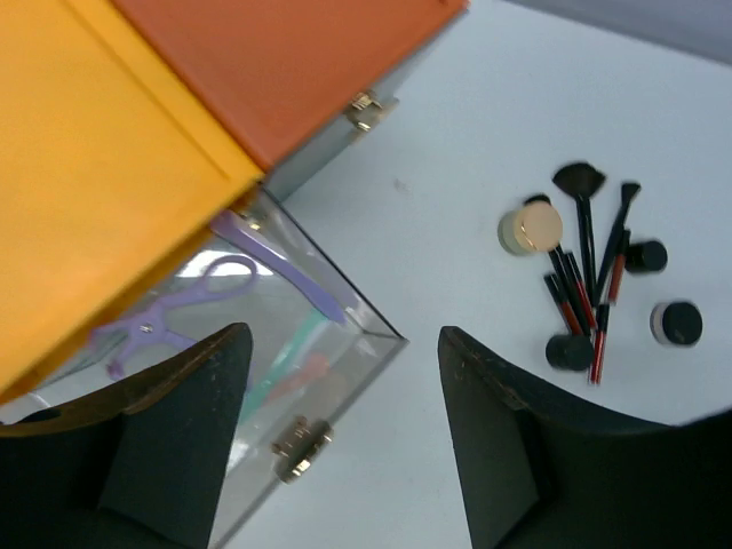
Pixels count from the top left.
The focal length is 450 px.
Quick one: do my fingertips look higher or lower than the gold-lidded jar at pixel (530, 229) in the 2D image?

Lower.

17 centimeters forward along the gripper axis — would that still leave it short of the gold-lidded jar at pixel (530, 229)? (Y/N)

Y.

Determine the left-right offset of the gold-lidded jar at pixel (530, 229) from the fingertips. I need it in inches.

7.5 right

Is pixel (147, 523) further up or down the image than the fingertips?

Down.

